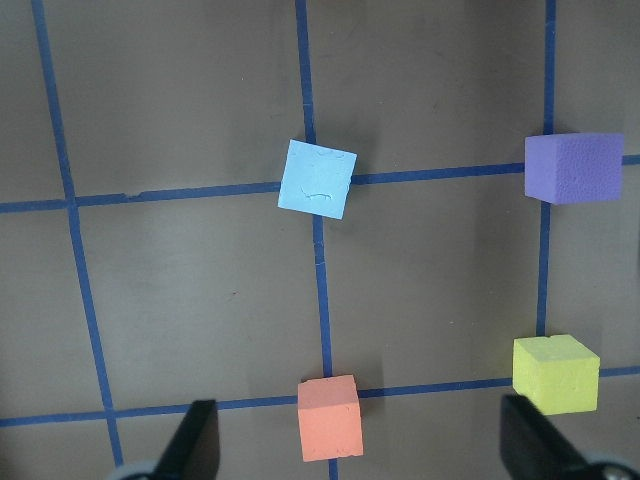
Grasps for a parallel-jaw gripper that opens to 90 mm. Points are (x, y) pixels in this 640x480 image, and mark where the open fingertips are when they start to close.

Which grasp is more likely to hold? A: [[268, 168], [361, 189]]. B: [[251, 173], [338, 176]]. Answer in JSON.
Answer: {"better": "A", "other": "finger_hits_object"}

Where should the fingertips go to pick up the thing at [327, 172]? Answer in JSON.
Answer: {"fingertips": [[273, 168], [357, 186]]}

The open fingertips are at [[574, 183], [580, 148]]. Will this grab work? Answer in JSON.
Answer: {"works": false, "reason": "too_narrow"}

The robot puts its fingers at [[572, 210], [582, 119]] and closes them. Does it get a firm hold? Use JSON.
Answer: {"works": true}

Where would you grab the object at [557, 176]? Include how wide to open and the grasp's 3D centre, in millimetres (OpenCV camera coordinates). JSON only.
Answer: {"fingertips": [[546, 210], [593, 123]], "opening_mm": 88, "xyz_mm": [230, -68, 432]}

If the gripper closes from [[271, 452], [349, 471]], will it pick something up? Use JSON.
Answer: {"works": false, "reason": "misses"}

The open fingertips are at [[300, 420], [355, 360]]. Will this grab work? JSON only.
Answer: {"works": false, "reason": "finger_hits_object"}

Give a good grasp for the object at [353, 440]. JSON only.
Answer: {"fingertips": [[291, 419], [368, 410]]}

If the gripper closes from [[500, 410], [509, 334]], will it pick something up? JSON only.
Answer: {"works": false, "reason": "misses"}

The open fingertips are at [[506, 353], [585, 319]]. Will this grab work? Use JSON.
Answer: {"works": false, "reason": "slips"}

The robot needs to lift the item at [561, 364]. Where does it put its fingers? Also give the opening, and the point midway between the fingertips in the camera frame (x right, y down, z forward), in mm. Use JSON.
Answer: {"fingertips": [[533, 402], [580, 335]], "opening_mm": 86, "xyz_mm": [243, 134, 481]}

